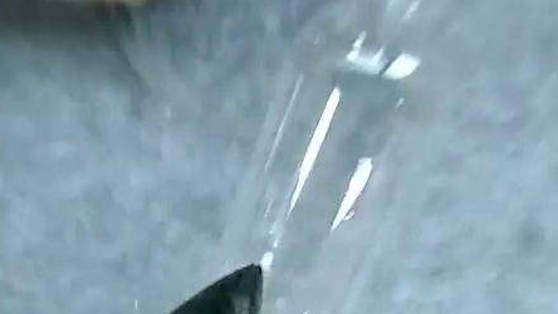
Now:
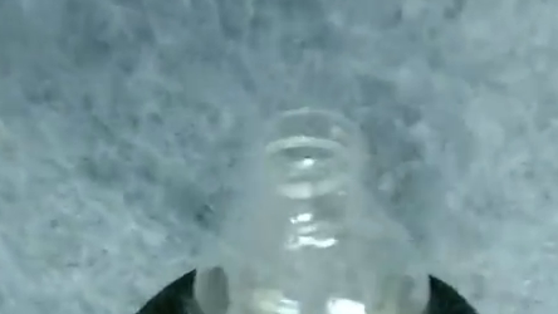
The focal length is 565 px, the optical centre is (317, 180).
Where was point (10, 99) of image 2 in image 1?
[288, 19]
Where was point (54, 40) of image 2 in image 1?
out of view
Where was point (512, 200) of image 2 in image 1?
out of view
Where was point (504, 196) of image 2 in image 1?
out of view
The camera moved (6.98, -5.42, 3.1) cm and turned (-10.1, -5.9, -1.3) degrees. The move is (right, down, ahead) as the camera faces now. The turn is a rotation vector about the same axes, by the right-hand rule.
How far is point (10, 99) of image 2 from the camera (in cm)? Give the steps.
In image 1: (288, 19)
Lens distortion: small
Without the rotation = (288, 19) rotated by (10.1, 5.9, 1.3) degrees = (352, -96)
Parallax in x = 352 - 10 = 342 px
Pixels from centre = 352 - 317 = 35 px
Depth = (focal length * move right - pixels from centre * move ahead) / parallax = (565 * 6.98 - 35 * 3.1) / 342 = (3943.7 - 108.5) / 342 = 3835.2 / 342 = 11.2 cm
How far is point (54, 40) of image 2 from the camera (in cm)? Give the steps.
In image 1: out of view, so can't triangulate
Depth by eye ~ 10.5 cm
